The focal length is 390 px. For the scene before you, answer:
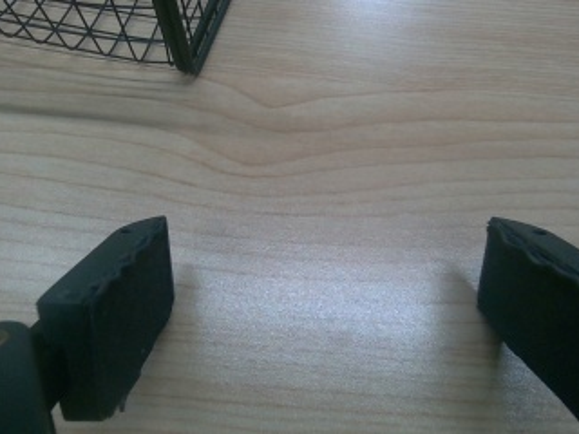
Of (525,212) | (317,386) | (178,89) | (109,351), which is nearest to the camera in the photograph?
(109,351)

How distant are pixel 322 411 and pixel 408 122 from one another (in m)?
0.094

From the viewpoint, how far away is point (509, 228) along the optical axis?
0.080 m

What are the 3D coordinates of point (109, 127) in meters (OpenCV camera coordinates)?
(-0.061, -0.030, 0.132)

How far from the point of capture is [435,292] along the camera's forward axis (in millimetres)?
105

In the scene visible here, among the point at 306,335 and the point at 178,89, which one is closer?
the point at 306,335

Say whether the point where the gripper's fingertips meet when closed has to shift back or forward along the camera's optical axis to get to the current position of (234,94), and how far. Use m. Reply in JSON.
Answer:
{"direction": "forward", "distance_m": 0.027}

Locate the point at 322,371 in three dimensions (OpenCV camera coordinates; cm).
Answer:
(0.8, 3.8, 9.6)

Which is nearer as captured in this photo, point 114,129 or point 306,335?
point 306,335

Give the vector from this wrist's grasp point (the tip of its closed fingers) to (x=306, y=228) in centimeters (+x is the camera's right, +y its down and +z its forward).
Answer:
(-0.5, -0.3, 0.2)

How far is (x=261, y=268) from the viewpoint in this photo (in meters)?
0.108

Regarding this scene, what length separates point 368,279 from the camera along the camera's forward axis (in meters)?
0.107

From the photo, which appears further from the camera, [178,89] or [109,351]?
[178,89]

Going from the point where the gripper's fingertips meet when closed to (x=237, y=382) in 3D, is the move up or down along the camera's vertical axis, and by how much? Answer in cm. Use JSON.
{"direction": "down", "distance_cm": 3.3}

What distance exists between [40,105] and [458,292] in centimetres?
14.8

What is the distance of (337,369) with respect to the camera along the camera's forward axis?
9.6cm

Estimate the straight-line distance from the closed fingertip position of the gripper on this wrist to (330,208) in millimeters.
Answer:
10

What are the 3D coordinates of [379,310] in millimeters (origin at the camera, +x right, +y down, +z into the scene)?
(23, 24, 102)

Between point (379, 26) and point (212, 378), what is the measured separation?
5.60 inches

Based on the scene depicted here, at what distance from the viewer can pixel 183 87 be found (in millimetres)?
141

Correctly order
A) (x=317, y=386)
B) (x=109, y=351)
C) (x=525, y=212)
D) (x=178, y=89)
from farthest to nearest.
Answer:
(x=178, y=89) > (x=525, y=212) > (x=317, y=386) > (x=109, y=351)

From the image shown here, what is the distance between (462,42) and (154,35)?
0.395ft

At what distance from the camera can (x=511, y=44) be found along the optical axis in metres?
0.152

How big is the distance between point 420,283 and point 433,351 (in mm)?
18

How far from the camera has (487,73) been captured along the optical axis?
144 mm

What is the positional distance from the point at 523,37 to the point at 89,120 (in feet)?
0.546

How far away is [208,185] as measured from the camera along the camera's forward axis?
0.397ft
